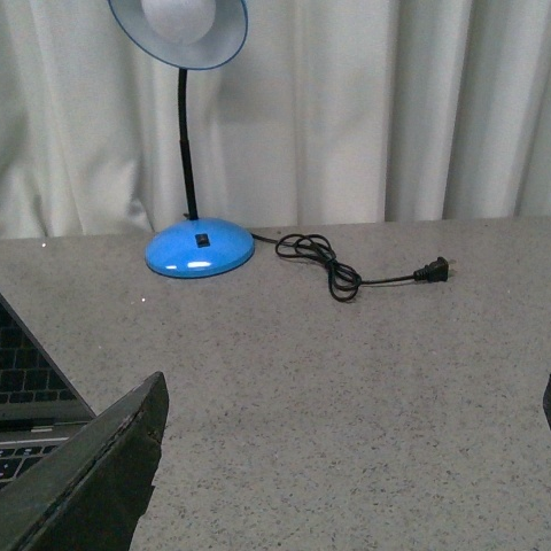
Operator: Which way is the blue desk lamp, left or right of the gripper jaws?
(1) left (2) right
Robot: (1)
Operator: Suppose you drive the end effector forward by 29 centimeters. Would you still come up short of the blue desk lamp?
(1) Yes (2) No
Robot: (1)
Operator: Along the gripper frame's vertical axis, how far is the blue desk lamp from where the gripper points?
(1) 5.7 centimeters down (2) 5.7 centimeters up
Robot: (2)
